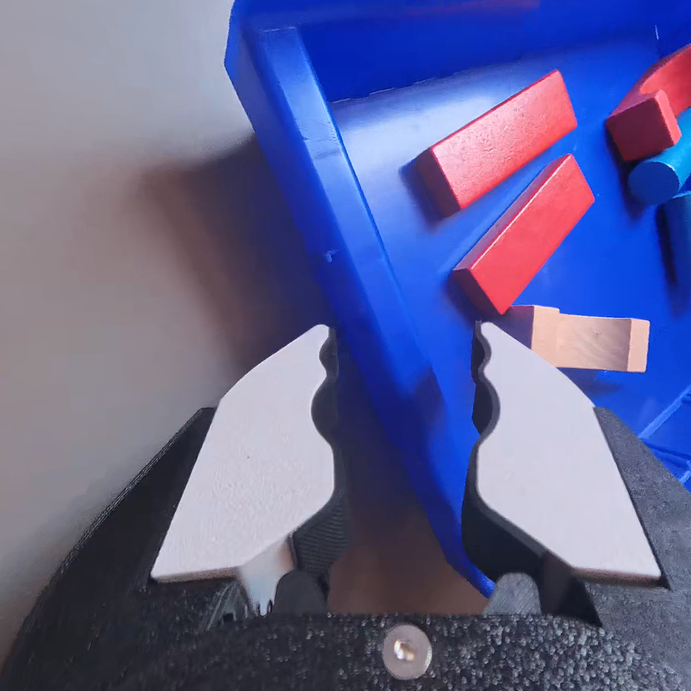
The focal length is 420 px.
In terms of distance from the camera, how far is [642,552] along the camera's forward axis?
57 mm

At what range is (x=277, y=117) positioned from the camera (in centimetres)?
12.2

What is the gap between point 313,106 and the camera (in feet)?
0.40

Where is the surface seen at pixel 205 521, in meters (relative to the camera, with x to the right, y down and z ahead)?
(-0.022, 0.029, 0.072)

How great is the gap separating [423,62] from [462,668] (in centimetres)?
19.4

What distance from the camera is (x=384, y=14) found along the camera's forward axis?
131 mm

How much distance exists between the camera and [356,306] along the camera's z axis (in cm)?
13.7

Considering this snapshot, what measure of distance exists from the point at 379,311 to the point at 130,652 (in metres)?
0.10

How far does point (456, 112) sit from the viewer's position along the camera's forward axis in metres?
0.19

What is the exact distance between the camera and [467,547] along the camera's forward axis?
7.5cm

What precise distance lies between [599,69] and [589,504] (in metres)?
0.26

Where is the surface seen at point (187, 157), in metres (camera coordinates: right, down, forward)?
(-0.053, -0.066, 0.159)

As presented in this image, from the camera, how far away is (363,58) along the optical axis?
0.487ft

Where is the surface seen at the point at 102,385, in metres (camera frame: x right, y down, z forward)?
(-0.078, 0.014, 0.154)

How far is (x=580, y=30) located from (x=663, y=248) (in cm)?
14.5

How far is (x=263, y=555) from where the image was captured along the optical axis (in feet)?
0.21

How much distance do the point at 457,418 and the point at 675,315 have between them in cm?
19.3
